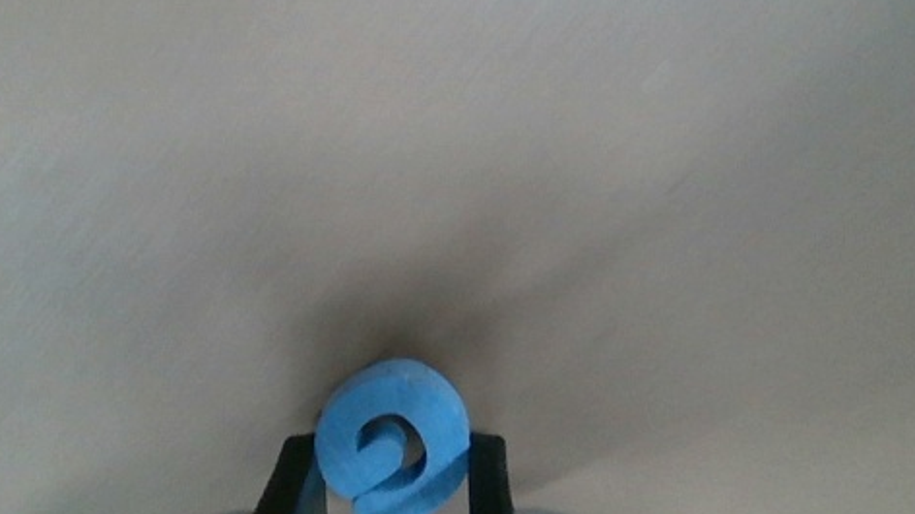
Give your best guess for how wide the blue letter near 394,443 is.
Something like 3.0 cm.

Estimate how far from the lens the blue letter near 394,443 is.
Depth: 14.6 cm.

